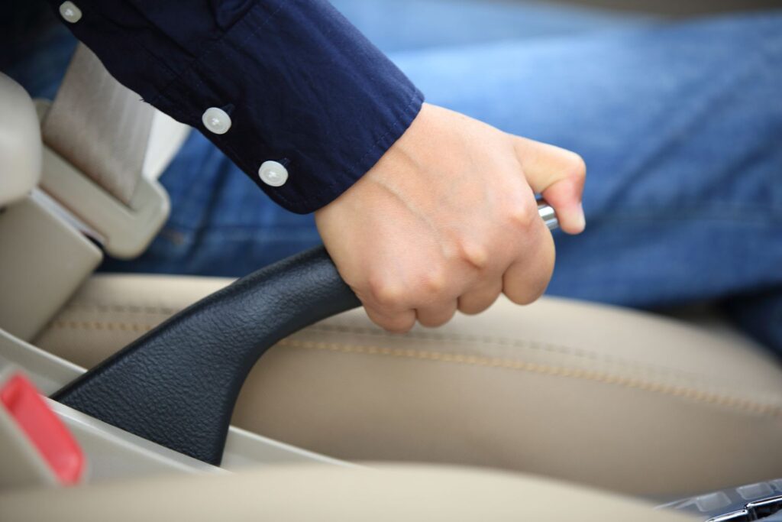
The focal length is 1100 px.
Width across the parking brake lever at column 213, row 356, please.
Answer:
Looks like 4.3cm.
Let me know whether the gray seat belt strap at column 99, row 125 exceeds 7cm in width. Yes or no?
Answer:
No.
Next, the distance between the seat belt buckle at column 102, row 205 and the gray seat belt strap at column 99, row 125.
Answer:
roughly 3.8cm
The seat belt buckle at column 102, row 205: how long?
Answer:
6.4cm.
